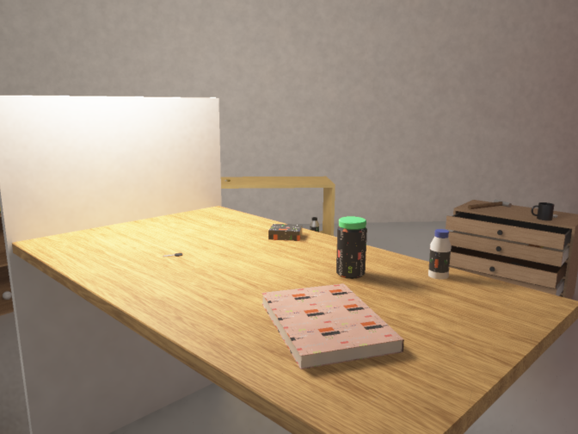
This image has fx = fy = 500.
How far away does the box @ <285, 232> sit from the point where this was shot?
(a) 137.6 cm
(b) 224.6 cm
a

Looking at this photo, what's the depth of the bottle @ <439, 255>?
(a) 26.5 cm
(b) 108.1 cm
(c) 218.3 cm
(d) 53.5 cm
b

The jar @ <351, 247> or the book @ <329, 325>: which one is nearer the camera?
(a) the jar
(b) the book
b

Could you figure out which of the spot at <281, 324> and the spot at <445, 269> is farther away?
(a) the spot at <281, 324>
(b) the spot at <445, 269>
b

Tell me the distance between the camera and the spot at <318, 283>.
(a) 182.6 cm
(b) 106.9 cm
b

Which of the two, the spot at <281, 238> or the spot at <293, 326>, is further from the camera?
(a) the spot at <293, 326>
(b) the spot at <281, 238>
b

